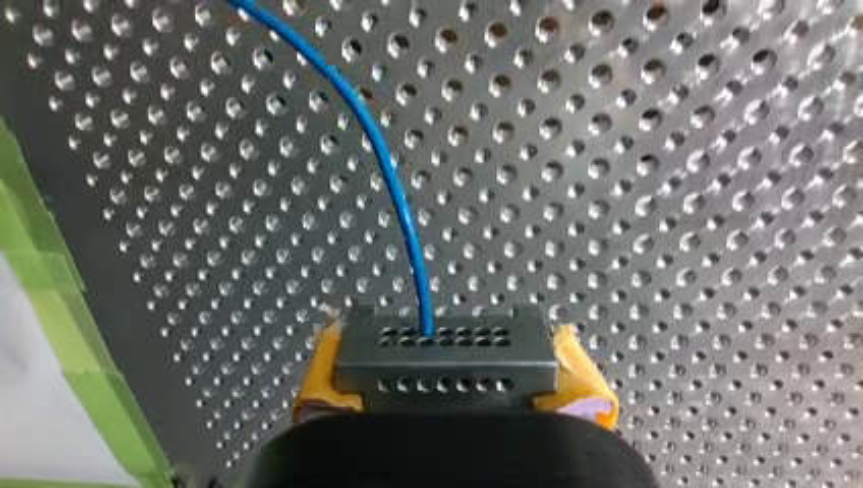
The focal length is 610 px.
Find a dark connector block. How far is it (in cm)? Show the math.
Location: (448, 354)
Endpoints: (336, 358), (554, 358)
Apparent size = 554 − 336 = 218 px
Physical size ≈ 4.0 cm
Depth = focal length × physical size / apparent size = 610 × 4.0 / 218 = 11.2 cm
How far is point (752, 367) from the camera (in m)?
0.32
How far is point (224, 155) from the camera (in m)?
0.29
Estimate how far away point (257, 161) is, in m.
0.29
